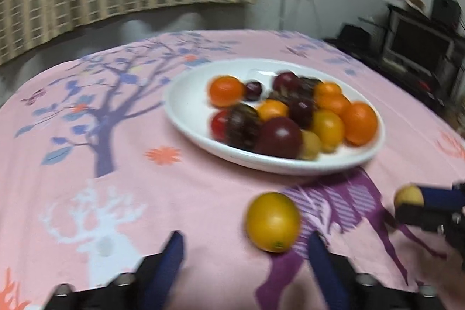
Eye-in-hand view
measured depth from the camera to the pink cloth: 17.4 cm
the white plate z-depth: 24.6 cm
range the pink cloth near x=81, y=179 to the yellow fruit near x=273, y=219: 17.8 cm
